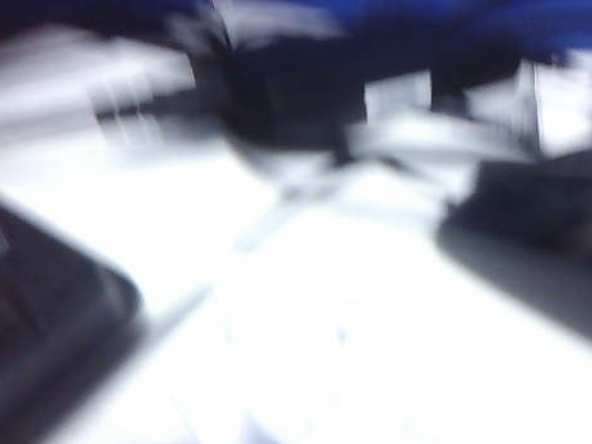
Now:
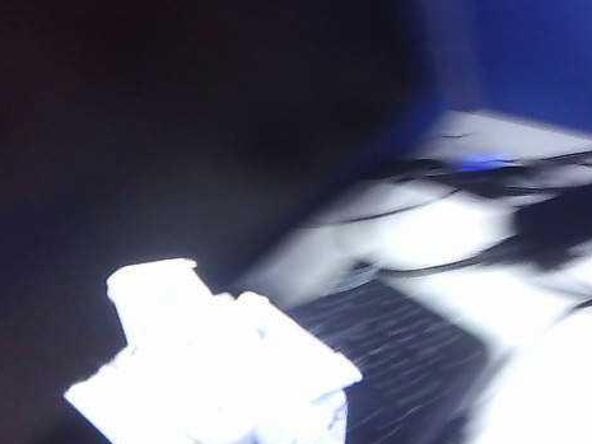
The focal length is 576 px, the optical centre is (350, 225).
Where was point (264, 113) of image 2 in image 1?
out of view
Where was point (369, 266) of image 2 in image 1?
out of view
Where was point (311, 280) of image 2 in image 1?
out of view
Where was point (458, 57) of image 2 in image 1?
out of view
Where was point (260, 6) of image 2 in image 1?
out of view
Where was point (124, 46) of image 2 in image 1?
out of view
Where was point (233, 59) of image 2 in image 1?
out of view
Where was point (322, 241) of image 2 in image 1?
out of view
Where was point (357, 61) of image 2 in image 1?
out of view
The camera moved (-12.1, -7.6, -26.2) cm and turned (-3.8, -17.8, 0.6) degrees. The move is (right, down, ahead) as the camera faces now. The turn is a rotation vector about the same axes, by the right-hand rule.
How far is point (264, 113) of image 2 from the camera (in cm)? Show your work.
Match in image 1: out of view, so can't triangulate
Depth ~ 36.6 cm
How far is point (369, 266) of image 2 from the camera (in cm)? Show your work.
Match in image 1: out of view, so can't triangulate
Depth ~ 49.5 cm
